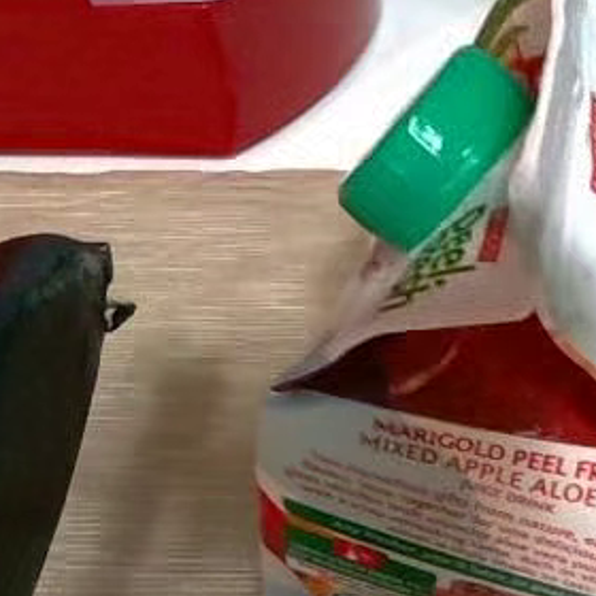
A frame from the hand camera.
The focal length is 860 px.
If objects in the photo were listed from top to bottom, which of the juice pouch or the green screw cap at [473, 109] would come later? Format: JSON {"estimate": "the juice pouch"}
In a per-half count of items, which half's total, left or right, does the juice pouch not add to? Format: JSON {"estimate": "left"}
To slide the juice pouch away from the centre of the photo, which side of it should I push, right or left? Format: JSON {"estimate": "left"}
